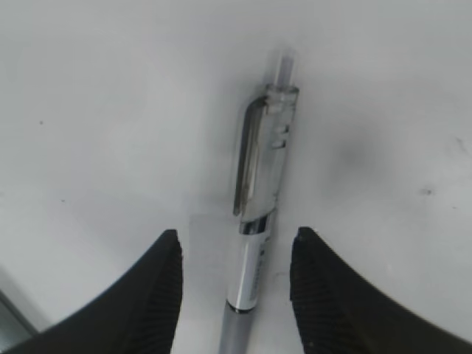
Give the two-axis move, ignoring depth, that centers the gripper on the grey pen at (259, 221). 9 millimetres to the right / 3 millimetres up
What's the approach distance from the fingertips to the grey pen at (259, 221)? roughly 6 millimetres
